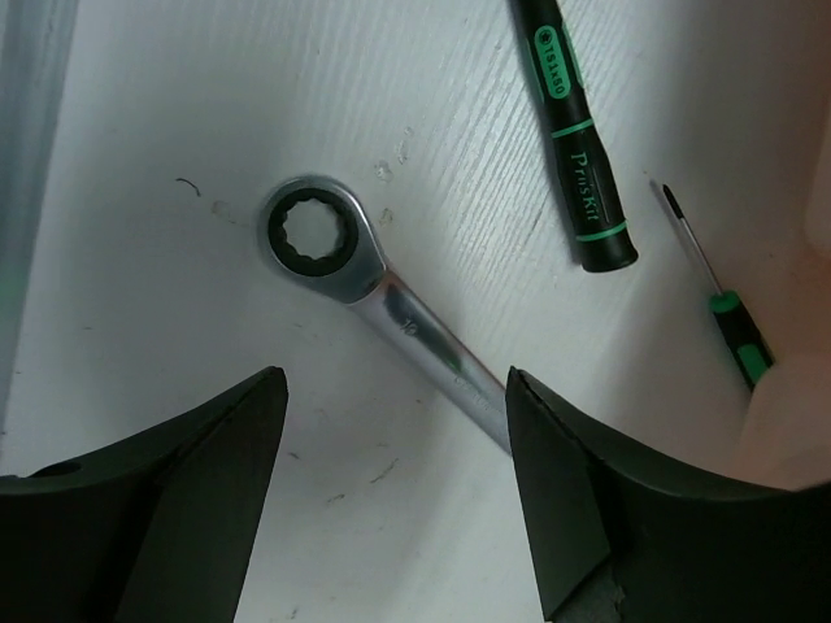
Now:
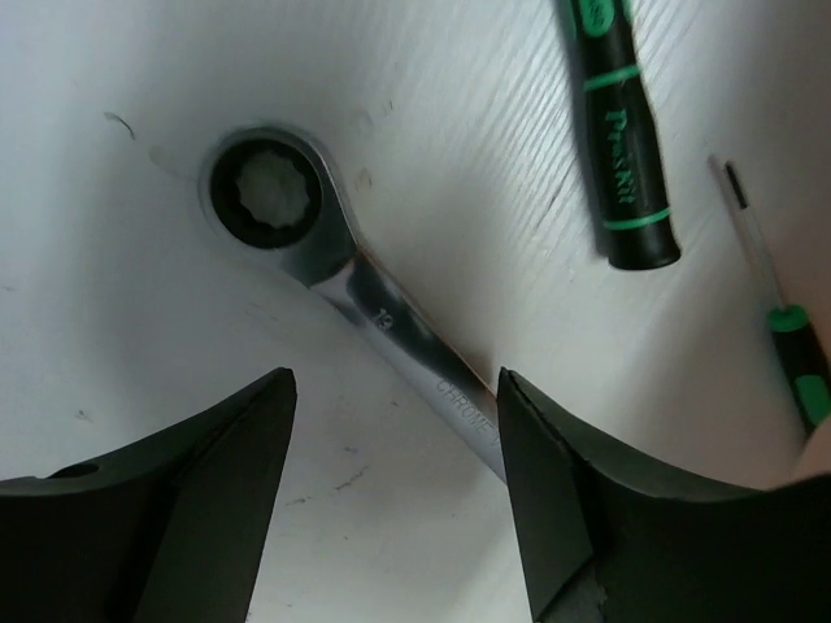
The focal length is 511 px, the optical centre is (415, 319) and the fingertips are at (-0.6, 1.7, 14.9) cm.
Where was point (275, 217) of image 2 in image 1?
[316, 251]
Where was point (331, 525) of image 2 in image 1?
[368, 517]
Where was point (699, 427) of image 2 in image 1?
[667, 395]
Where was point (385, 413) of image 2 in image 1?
[411, 410]
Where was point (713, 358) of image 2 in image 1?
[672, 338]
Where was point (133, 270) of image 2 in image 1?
[197, 303]
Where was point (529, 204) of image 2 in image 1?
[517, 227]
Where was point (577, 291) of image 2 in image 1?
[560, 293]
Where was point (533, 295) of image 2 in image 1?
[525, 299]
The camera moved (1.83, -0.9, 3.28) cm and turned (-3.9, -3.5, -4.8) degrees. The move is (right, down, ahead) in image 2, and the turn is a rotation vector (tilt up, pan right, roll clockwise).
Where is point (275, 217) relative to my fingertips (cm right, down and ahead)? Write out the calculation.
In image 1: (316, 251)
Lens distortion: small
Corrected for the turn = (316, 251) rotated by (3.9, 3.5, 4.8) degrees = (355, 209)
Parallax in x = 355 - 275 = 80 px
Pixels from centre = 355 - 415 = -60 px
Depth = (focal length * move right - pixels from centre * move ahead) / parallax = (511 * 1.83 - (-60) * 3.28) / 80 = (935.13 - (-196.8)) / 80 = 1131.93 / 80 = 14.1 cm
Right of the camera = (x - centre x) * depth / focal length = (275 - 415) * 14.1 / 511 = -3.9 cm
Down from the camera = (y - centre y) * depth / focal length = (217 - 319) * 14.1 / 511 = -2.8 cm
Offset = (right, down, depth) - fingertips = (-3.9, -2.8, 14.1) - (-0.6, 1.7, 14.9) = (-3.3, -4.5, -0.8) cm
Between the fingers? no
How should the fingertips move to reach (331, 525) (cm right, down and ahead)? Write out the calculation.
In image 1: (368, 517)
Lens distortion: small
Corrected for the turn = (368, 517) rotated by (3.9, 3.5, 4.8) degrees = (386, 474)
Parallax in x = 386 - 331 = 55 px
Pixels from centre = 386 - 415 = -29 px
Depth = (focal length * move right - pixels from centre * move ahead) / parallax = (511 * 1.83 - (-29) * 3.28) / 55 = (935.13 - (-95.12)) / 55 = 1030.25 / 55 = 18.7 cm
Right of the camera = (x - centre x) * depth / focal length = (331 - 415) * 18.7 / 511 = -3.1 cm
Down from the camera = (y - centre y) * depth / focal length = (525 - 319) * 18.7 / 511 = 7.5 cm
Offset = (right, down, depth) - fingertips = (-3.1, 7.5, 18.7) - (-0.6, 1.7, 14.9) = (-2.5, 5.8, 3.8) cm
Between the fingers? no
